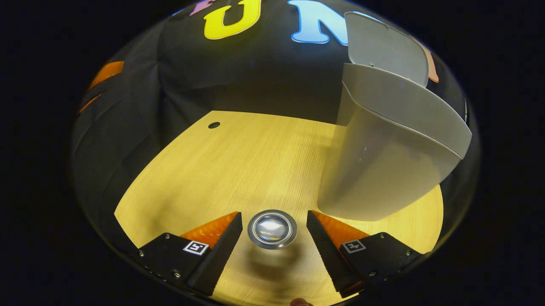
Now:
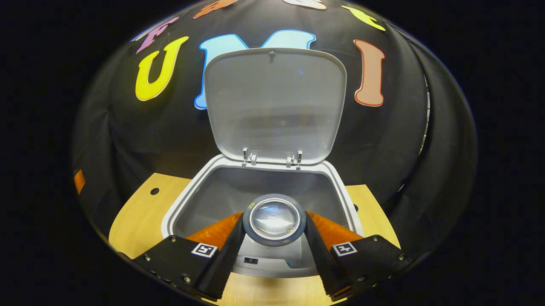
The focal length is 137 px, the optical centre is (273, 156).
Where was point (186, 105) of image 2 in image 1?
[278, 40]
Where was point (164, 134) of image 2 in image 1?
[243, 64]
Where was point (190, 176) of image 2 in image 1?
[260, 110]
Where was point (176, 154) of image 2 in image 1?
[253, 85]
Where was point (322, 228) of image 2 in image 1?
on the gripper
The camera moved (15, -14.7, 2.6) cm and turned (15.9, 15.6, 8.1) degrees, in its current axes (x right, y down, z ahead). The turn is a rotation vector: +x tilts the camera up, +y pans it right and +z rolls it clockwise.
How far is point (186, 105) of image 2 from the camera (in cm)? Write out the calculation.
In image 1: (278, 40)
Lens distortion: too large to triangulate
Estimated depth ≈ 34.6 cm
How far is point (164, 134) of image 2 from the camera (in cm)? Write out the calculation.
In image 1: (243, 64)
Lens distortion: too large to triangulate
Estimated depth ≈ 39.9 cm
